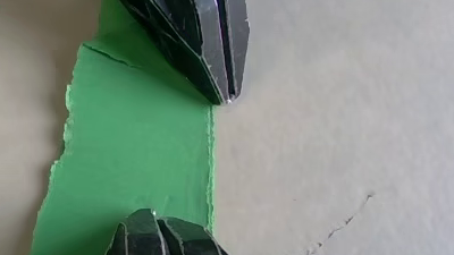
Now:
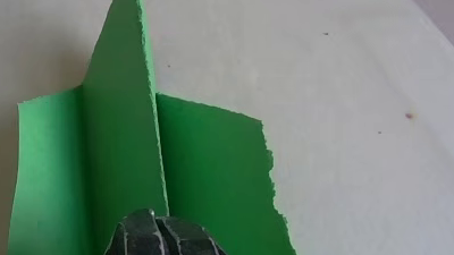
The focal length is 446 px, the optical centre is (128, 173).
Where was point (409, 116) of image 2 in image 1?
out of view
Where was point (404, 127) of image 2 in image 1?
out of view
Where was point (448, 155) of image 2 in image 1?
out of view
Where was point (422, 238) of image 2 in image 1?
out of view
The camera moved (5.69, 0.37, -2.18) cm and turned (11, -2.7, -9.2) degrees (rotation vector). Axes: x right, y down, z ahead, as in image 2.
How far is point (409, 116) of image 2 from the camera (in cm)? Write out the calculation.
Same point in image 1: out of view, so can't triangulate
Depth ≈ 18.5 cm
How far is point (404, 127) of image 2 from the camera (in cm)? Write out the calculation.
Same point in image 1: out of view, so can't triangulate
Depth ≈ 18.1 cm
